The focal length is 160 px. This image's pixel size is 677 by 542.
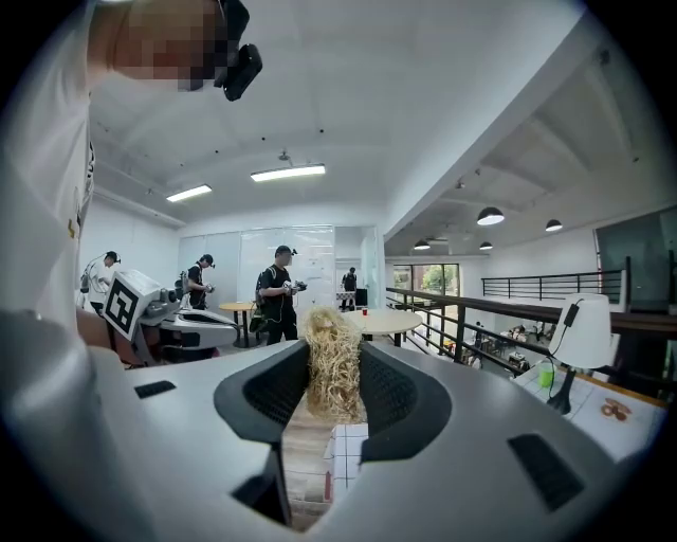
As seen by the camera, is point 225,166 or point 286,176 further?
point 225,166

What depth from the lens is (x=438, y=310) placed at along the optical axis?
6324mm

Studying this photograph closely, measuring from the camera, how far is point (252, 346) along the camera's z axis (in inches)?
99.71

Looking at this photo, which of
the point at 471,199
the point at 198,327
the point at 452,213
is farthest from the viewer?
the point at 452,213

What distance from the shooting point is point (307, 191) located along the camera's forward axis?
346.3 centimetres

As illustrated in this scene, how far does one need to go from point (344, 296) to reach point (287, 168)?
148.72 inches

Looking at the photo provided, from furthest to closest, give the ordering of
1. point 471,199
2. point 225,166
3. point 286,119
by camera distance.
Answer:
point 471,199 → point 225,166 → point 286,119

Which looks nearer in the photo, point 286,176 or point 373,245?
point 286,176

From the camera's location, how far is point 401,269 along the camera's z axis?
6.439 metres

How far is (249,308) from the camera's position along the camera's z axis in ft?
8.146

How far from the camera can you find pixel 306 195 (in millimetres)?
3463

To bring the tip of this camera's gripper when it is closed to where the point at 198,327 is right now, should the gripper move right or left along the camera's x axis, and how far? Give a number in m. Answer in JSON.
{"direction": "left", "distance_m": 0.160}

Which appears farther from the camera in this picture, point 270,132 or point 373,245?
point 373,245

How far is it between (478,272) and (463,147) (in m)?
7.447

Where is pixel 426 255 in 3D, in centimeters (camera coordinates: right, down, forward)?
(371.2, -38.8, 590.3)

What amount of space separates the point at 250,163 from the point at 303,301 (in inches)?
120.71

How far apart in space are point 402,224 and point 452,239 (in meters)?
3.596

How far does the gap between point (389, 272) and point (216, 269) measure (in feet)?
19.180

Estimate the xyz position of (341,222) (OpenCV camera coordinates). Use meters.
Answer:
(0.148, -0.917, 3.389)

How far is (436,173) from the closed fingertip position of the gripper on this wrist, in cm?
191.8

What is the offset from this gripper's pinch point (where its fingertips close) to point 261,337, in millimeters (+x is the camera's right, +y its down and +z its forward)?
(-1500, 1444, 2905)

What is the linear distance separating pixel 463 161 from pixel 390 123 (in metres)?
1.770

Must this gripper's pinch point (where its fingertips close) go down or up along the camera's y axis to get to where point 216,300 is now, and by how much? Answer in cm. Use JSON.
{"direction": "down", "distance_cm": 77.6}

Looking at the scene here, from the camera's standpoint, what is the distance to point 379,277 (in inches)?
127.63

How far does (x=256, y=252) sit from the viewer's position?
133.18 inches

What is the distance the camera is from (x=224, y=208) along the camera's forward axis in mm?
3504

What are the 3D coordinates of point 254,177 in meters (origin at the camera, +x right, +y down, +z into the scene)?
(-1.281, -1.414, 2.235)
